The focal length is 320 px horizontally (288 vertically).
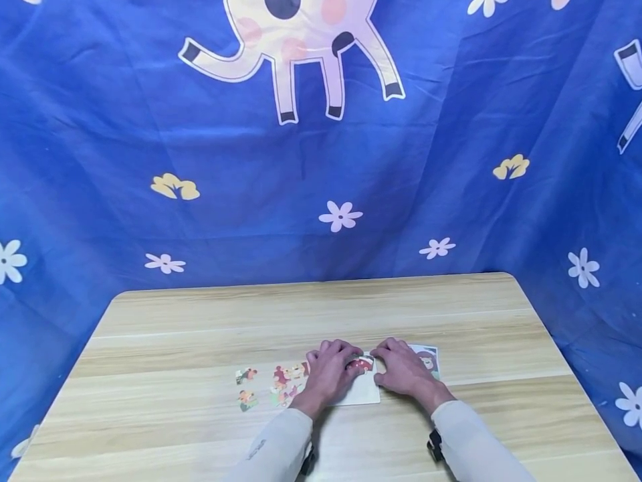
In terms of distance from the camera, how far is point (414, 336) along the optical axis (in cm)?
68.8

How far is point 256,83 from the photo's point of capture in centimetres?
43.0

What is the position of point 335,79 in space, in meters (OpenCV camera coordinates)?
(0.022, -0.258, 0.454)

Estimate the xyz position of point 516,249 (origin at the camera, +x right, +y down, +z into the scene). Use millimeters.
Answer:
(488, 22, 735)

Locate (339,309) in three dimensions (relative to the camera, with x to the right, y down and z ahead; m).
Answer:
(0.046, 0.182, 0.757)

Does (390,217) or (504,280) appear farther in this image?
(504,280)

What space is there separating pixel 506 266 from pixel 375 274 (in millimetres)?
355

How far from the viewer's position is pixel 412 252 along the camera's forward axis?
2.444 feet

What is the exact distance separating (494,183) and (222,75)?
0.512 m

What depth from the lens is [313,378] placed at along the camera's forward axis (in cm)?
57.7

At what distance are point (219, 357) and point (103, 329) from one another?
10.32 inches

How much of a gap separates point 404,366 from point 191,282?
0.529m

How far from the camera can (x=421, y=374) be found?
0.532 metres

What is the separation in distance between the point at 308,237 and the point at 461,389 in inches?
18.10

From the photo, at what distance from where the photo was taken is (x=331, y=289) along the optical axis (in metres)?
0.806

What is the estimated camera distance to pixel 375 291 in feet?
2.634

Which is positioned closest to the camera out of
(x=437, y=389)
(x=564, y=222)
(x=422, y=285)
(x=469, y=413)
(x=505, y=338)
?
(x=469, y=413)

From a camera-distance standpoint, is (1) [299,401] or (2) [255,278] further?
(2) [255,278]

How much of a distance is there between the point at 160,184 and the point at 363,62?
0.382m

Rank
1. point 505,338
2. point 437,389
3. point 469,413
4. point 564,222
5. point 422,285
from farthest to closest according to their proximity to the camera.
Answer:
point 422,285
point 505,338
point 564,222
point 437,389
point 469,413

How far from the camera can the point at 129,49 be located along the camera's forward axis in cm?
39.2

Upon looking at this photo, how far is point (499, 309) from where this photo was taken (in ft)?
2.407

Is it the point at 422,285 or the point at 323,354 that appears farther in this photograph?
the point at 422,285
